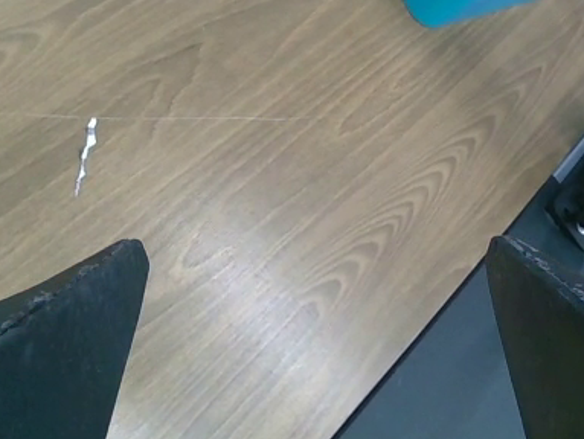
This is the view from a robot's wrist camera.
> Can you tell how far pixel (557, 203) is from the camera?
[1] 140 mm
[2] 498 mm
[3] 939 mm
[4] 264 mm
[2]
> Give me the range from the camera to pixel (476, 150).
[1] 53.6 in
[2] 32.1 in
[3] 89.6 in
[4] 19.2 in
[4]
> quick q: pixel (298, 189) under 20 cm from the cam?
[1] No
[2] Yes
[1]
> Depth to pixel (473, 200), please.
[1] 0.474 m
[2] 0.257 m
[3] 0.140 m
[1]
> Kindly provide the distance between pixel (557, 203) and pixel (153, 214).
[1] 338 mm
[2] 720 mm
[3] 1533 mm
[1]
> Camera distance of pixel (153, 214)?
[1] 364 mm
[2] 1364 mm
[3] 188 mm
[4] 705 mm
[1]
